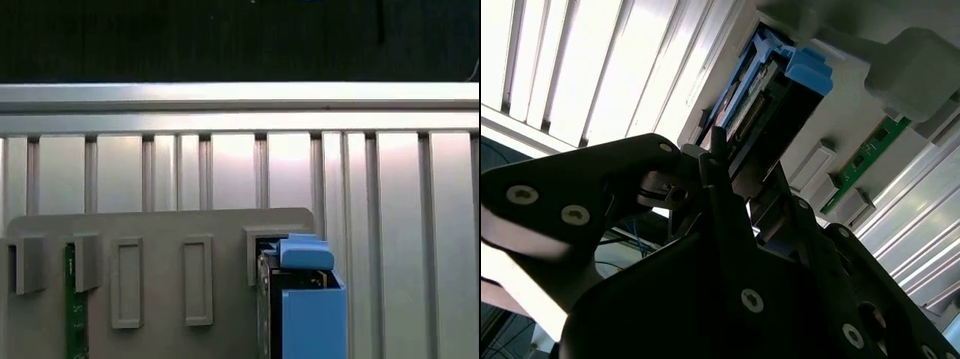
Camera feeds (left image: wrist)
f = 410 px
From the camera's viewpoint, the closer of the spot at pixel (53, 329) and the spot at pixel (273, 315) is the spot at pixel (273, 315).
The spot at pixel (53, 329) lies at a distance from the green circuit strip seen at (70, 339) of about 2.9 cm.
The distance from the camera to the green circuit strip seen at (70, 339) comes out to 25.2 cm.
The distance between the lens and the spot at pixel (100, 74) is 112.7 cm.
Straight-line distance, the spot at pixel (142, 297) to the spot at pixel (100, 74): 97.4 cm.
